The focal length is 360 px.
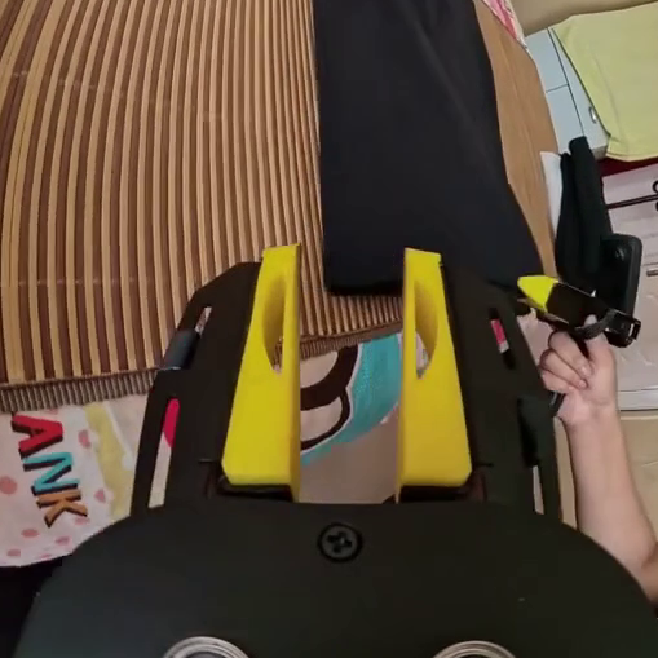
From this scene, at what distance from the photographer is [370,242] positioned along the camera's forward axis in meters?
0.321

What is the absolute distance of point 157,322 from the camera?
20.6 cm

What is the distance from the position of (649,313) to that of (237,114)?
278.1 cm

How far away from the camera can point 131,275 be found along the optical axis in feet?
0.638

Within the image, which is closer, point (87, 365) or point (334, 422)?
point (87, 365)

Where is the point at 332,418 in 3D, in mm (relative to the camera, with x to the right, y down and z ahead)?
(3, 75, 307)

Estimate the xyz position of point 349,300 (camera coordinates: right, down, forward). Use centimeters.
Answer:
(1.8, -2.5, 32.0)

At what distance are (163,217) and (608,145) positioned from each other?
2.380 m

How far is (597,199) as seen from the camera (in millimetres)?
865

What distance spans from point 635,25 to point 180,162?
2763 mm

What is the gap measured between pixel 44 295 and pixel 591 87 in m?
2.539

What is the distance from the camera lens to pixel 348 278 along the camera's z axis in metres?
0.310

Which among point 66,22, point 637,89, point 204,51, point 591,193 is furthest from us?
point 637,89

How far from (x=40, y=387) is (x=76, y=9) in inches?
9.17

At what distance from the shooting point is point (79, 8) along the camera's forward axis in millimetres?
145

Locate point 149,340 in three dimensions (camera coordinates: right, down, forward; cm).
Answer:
(-10.4, 1.0, 20.1)

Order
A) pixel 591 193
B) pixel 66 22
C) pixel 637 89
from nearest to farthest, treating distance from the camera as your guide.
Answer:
pixel 66 22 < pixel 591 193 < pixel 637 89

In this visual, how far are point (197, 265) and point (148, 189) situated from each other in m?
0.057

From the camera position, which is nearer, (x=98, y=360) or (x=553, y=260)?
(x=98, y=360)

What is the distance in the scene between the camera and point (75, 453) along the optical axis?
6.80 inches

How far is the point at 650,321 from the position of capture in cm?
190.3

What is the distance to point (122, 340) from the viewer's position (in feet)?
0.625

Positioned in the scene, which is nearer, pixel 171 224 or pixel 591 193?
pixel 171 224
